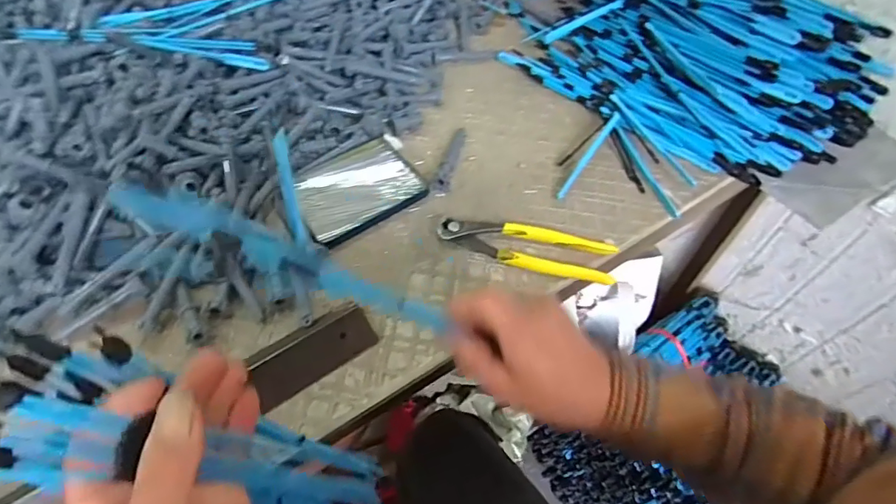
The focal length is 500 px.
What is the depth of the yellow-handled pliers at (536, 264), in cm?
47.4
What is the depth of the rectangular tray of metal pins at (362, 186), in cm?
51.5
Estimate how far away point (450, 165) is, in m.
0.54
